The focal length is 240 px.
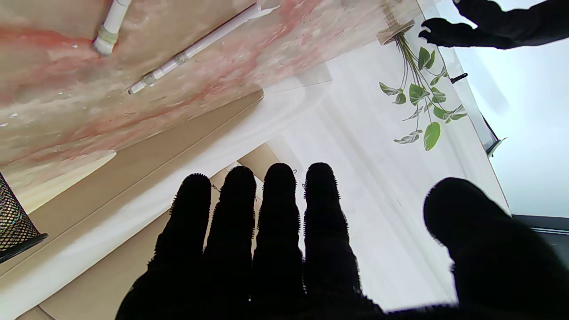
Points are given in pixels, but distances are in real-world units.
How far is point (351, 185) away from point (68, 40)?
69.4 cm

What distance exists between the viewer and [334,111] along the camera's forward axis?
762 millimetres

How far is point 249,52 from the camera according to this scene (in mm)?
342

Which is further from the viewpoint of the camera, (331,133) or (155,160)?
(331,133)

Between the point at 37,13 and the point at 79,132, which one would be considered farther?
the point at 79,132

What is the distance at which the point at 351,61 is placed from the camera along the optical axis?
2.639 ft

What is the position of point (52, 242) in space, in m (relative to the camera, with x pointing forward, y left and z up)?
(0.382, 0.358, -0.133)

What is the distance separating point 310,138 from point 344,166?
5.46 inches

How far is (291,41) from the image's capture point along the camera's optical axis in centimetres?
37.8

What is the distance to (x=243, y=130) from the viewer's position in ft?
1.995

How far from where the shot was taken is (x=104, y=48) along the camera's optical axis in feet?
0.547

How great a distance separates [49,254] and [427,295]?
98.0 centimetres

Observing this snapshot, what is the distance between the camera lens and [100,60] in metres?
0.191

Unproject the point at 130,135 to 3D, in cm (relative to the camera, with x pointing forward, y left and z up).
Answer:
(43.6, 26.1, 4.3)

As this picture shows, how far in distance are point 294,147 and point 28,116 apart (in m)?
0.531

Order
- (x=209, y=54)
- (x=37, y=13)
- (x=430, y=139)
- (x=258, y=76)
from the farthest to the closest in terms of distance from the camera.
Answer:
1. (x=430, y=139)
2. (x=258, y=76)
3. (x=209, y=54)
4. (x=37, y=13)

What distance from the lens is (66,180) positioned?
1.392ft

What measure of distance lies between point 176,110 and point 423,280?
0.885 meters

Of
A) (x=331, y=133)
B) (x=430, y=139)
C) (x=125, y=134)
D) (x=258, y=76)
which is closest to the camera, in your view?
(x=125, y=134)

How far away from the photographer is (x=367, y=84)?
2.685 ft

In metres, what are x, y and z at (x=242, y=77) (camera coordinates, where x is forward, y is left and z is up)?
(0.443, 0.062, 0.149)

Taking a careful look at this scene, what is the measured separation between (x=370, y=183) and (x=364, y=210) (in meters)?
0.090

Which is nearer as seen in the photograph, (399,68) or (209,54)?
(209,54)
